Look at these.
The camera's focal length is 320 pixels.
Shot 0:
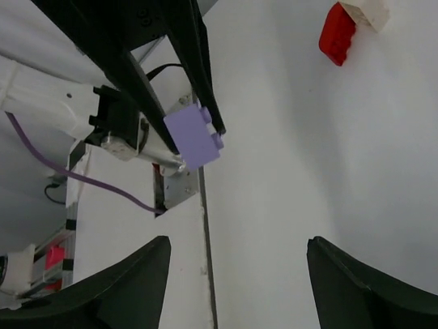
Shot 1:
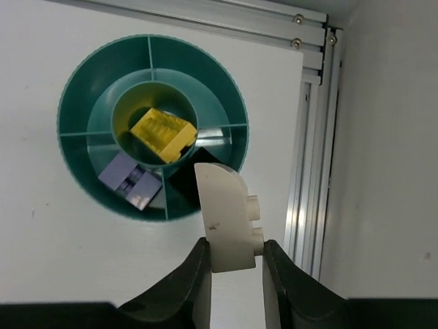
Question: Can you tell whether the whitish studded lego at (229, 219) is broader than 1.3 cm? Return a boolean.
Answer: True

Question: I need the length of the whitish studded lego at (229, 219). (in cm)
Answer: About 4 cm

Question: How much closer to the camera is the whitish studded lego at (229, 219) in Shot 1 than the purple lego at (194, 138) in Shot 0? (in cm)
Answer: 4 cm

